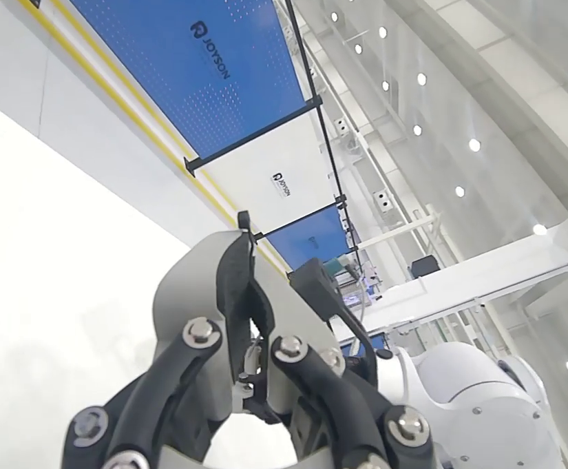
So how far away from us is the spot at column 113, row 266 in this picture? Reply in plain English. It's 1.2 feet away.
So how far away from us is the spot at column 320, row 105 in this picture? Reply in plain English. It's 8.1 feet away.
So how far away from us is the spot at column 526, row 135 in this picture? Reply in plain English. It's 14.2 feet away.
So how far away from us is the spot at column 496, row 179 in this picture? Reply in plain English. It's 15.5 feet away.
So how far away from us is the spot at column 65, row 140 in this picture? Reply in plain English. It's 4.1 feet away.
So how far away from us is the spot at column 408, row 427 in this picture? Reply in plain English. It's 0.2 feet away.
